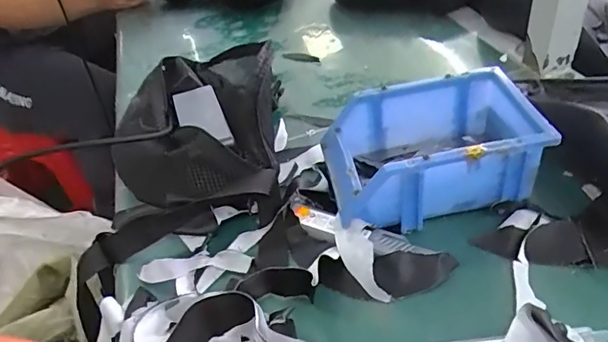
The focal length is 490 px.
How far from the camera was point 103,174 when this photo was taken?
1.24 m

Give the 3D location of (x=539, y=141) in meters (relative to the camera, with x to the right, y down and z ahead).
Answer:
(0.187, -0.024, 0.387)

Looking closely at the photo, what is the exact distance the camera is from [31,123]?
1.17m

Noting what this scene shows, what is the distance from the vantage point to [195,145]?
459 mm

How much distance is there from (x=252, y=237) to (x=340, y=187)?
3.58 inches

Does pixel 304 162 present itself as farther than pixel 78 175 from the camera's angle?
No

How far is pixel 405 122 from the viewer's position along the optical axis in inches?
19.48

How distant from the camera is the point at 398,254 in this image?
1.312 ft

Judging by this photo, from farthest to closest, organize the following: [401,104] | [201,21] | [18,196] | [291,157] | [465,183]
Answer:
1. [18,196]
2. [201,21]
3. [291,157]
4. [401,104]
5. [465,183]

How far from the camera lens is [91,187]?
1.30 meters

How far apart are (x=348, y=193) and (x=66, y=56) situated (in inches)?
39.75

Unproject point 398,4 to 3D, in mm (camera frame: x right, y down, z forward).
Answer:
(161, -285, 838)

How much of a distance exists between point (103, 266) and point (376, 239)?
0.24 m

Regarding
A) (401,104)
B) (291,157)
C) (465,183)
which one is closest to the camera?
(465,183)

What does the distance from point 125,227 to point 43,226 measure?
34.51 inches

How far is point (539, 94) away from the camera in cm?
48.8

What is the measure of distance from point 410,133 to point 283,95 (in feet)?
0.65

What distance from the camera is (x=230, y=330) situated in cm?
37.3

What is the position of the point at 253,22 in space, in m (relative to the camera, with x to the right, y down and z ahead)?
(-0.089, -0.261, 0.862)

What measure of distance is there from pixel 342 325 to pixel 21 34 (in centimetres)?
109.7

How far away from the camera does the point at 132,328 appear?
368mm

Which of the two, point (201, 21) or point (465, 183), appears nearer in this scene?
point (465, 183)

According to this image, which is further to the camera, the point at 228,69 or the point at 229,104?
the point at 228,69
